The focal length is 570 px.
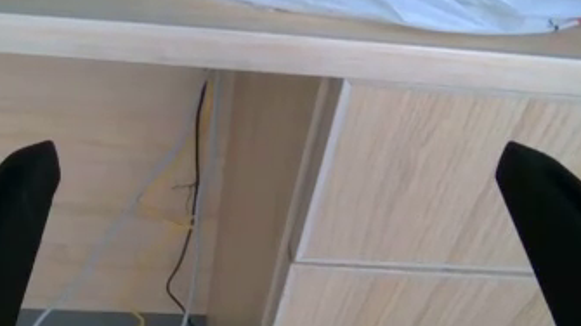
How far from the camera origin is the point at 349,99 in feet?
0.892

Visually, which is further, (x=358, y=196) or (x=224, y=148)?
(x=224, y=148)

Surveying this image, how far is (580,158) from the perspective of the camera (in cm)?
29.4

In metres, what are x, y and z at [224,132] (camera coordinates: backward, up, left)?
(-0.851, 0.046, 0.099)

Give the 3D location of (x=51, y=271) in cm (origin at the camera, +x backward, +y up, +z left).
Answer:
(-105.4, -20.9, 46.1)

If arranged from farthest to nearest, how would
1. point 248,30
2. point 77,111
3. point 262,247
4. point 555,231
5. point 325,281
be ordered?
point 77,111 > point 262,247 > point 325,281 > point 248,30 > point 555,231

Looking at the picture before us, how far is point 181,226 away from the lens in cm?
99.0

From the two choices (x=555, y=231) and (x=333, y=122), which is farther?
(x=333, y=122)

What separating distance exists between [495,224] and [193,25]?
0.200 meters

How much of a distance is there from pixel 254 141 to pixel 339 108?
25.4cm

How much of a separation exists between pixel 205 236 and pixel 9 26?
0.793 metres

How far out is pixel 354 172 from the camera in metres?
0.300

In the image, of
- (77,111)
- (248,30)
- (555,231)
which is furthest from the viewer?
(77,111)

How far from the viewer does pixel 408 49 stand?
0.814ft

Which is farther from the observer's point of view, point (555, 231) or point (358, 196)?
point (358, 196)

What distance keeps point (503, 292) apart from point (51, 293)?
0.973 m

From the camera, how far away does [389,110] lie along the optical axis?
0.276 m

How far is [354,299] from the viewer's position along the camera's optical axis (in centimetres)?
37.1

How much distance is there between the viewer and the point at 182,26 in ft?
0.771

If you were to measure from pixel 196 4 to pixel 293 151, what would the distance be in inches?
4.65

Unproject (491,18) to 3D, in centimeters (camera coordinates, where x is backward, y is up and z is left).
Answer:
(-24.5, 6.0, -8.3)

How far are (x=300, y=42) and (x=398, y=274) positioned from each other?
174mm

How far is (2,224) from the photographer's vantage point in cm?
9.0
